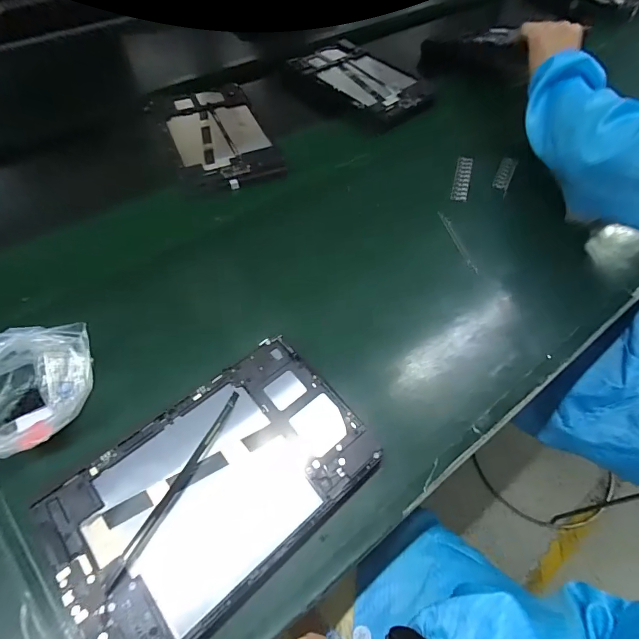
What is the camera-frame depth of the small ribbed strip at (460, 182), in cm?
56.4
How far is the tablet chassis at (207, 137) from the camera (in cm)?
58.7
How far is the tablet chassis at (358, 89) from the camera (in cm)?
67.8
